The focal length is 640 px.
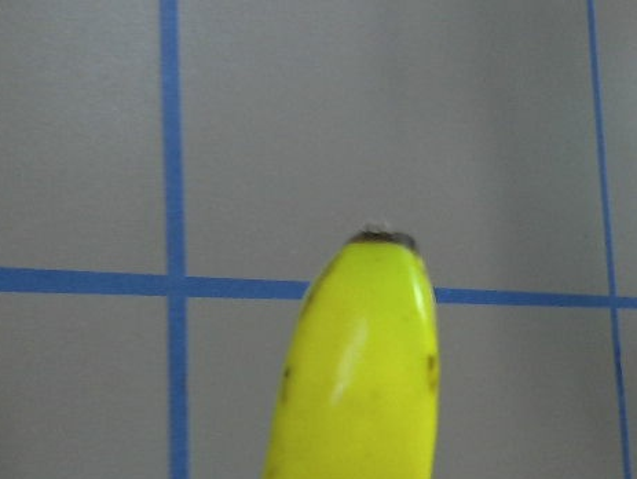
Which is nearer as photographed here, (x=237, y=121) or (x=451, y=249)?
(x=237, y=121)

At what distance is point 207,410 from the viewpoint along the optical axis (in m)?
0.303

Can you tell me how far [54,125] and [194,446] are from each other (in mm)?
160

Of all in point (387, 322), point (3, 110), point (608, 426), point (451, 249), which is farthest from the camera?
point (608, 426)

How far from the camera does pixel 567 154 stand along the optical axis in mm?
526

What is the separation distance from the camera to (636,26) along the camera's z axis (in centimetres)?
62.4

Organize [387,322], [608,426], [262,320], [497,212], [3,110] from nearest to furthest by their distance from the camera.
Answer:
[387,322] < [3,110] < [262,320] < [497,212] < [608,426]

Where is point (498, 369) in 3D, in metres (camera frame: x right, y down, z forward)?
(0.122, 0.089, 0.442)

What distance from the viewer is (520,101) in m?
0.494

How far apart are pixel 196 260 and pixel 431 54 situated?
9.03 inches

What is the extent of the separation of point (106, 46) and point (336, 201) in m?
0.149

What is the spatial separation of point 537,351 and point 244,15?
1.017 ft

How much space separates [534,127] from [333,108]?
199 mm

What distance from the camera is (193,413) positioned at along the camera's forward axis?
0.980 feet

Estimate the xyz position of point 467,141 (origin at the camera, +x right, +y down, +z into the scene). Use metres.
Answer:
(0.102, -0.068, 0.449)

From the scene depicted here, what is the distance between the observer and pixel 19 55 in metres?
0.269

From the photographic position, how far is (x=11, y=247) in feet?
0.844

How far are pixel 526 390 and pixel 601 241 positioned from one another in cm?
16.0

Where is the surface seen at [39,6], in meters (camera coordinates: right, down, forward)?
(-0.123, -0.103, 0.276)

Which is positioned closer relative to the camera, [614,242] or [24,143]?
[24,143]

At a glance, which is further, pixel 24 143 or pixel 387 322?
pixel 24 143

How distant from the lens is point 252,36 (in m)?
0.347

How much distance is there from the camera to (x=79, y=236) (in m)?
0.275
